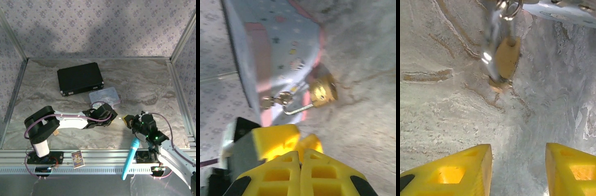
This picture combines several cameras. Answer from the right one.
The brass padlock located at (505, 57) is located 2.5in from the end effector's fingertips.
